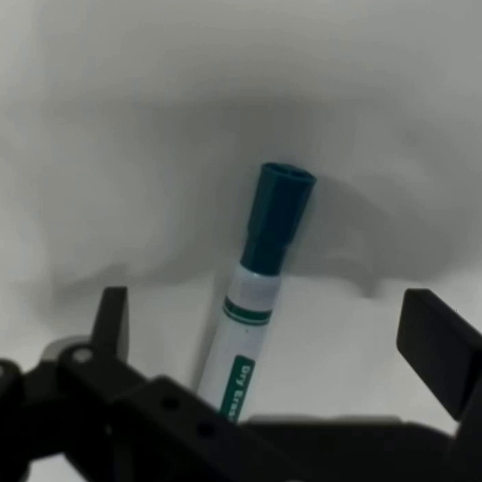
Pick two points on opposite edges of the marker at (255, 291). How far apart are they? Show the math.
Actual size ≈ 1.7 cm
Edges: (230, 283), (276, 298)
Size in pixels = √((276 − 230)² + (298 − 283)²) = 48 px
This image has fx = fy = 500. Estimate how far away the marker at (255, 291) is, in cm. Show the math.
Depth = focal length × actual size / size in pixels = 500 × 1.7 / 48 = 17.7 cm
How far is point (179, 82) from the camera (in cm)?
16.1
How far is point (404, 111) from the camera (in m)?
0.16
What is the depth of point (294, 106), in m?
0.16
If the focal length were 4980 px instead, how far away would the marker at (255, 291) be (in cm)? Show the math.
Depth = focal length × actual size / size in pixels = 4980 × 1.7 / 48 = 176.4 cm
